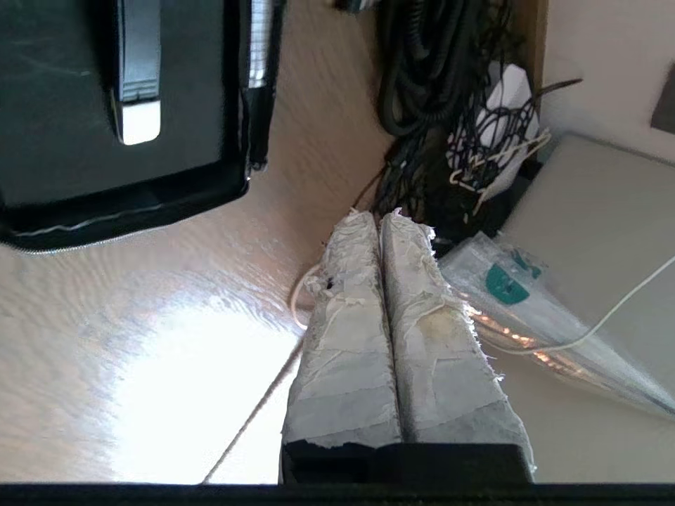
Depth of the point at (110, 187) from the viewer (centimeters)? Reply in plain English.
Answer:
The point at (110, 187) sits 29.6 cm from the camera.
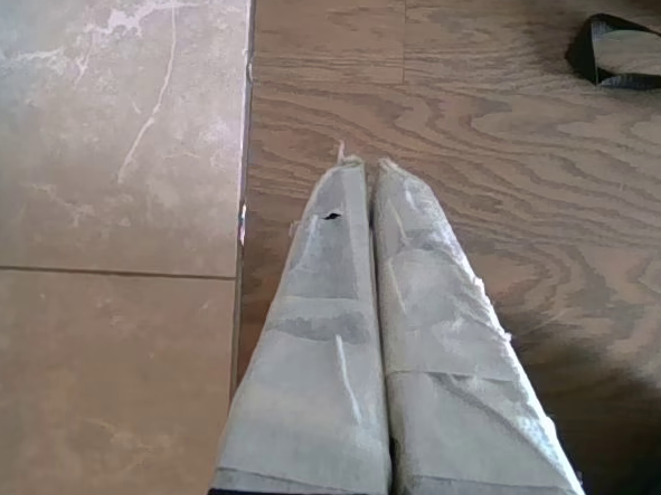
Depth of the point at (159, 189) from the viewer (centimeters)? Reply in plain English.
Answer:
The point at (159, 189) sits 60.0 cm from the camera.
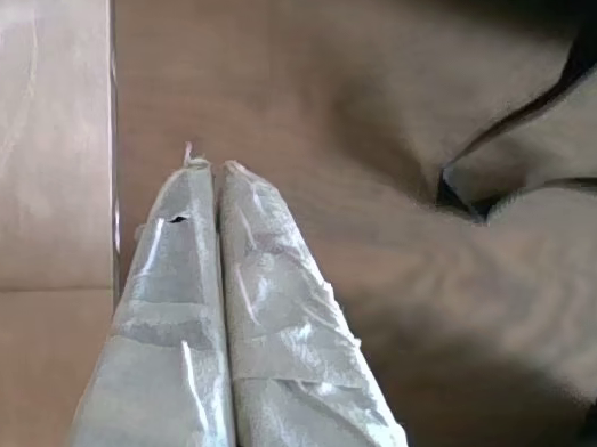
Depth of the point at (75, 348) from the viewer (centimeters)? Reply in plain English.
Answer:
The point at (75, 348) sits 57.7 cm from the camera.
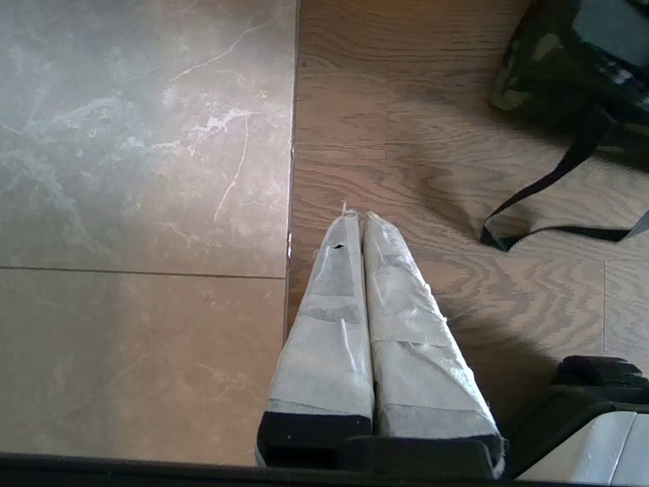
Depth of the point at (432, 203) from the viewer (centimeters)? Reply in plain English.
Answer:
The point at (432, 203) sits 61.7 cm from the camera.
